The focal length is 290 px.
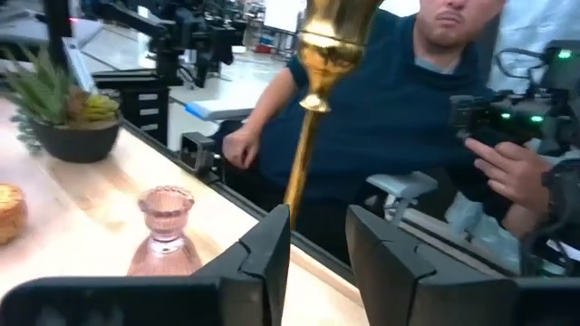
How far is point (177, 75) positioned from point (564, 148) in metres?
0.788

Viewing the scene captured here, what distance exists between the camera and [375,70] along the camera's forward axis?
0.467 metres

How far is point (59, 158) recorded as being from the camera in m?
0.377

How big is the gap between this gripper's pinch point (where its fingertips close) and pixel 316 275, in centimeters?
18.7

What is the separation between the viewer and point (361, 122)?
1.573ft

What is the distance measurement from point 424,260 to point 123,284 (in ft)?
0.192

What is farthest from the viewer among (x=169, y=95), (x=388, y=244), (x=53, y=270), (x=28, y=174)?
(x=169, y=95)

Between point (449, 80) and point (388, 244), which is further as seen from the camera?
point (449, 80)

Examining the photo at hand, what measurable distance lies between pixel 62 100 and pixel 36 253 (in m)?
0.186

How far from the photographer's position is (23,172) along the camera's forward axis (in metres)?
0.343

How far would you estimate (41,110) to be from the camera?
0.349 meters

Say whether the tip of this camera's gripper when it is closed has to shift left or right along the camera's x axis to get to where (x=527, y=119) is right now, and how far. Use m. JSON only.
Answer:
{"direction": "right", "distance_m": 0.239}

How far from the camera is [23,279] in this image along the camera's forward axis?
0.777ft

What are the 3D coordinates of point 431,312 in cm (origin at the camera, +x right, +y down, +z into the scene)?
(2.6, 2.7, 5.3)

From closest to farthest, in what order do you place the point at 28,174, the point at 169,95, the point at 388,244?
the point at 388,244, the point at 28,174, the point at 169,95

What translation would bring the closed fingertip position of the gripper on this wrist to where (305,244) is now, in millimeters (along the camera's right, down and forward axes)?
(4, 63, 197)

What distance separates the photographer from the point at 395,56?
18.23 inches

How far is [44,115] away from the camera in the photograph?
0.352m

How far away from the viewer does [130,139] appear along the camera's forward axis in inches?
18.13

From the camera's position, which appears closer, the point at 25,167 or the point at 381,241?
the point at 381,241

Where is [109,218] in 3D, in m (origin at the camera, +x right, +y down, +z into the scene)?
(-0.194, 0.057, 0.308)

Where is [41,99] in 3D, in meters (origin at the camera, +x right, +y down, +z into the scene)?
(-0.297, -0.078, 0.343)

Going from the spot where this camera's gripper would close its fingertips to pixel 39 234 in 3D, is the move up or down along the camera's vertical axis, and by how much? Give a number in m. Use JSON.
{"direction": "down", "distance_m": 0.046}

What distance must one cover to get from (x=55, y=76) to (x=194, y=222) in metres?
0.248

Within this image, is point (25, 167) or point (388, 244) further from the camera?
point (25, 167)

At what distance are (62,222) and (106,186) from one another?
0.221ft

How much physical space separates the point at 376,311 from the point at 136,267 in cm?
21.5
